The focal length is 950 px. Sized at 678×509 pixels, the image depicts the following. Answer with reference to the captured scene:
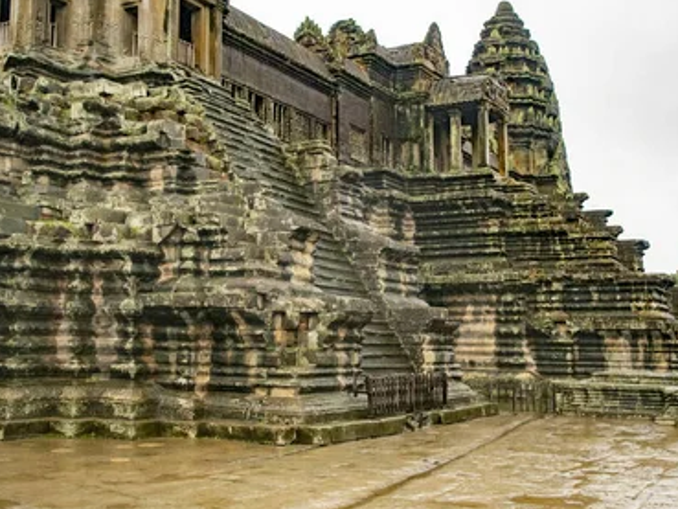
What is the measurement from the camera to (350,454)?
47.9 ft

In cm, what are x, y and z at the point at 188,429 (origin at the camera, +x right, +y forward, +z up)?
(-263, 1698, -305)

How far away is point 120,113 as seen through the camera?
2044 centimetres

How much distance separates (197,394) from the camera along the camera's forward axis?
57.7ft

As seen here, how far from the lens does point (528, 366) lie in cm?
2705

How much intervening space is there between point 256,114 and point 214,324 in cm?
1004

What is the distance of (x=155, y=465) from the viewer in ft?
43.4

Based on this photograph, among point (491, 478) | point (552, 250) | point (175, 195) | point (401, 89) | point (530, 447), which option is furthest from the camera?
point (401, 89)

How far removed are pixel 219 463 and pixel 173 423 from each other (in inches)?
156

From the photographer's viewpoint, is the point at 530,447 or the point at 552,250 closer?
the point at 530,447

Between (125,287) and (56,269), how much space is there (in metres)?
1.31

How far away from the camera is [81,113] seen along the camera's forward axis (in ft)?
66.6

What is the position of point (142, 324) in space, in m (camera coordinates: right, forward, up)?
(-3.71, 18.27, -1.31)

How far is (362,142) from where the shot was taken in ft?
108

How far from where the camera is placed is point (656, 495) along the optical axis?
36.5 feet

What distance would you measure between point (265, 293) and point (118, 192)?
15.3 ft

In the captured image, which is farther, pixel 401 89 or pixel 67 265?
pixel 401 89

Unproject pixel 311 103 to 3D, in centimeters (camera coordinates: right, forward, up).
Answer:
(-89, 3063, 486)

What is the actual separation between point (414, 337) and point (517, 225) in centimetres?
834

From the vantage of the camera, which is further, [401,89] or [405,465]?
[401,89]

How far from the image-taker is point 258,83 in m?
28.0

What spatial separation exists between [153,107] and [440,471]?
11069 mm

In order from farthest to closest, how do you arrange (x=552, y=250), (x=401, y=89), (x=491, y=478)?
(x=401, y=89) > (x=552, y=250) > (x=491, y=478)
